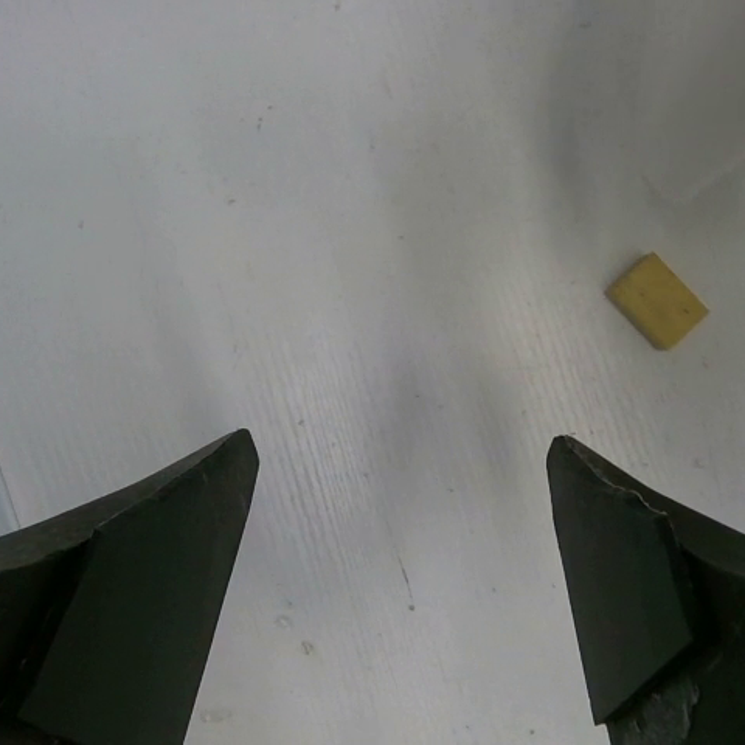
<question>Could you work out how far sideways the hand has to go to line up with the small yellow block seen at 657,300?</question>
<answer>Right by 9.4 cm.</answer>
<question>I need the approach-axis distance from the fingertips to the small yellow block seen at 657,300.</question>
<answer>8.9 cm.</answer>
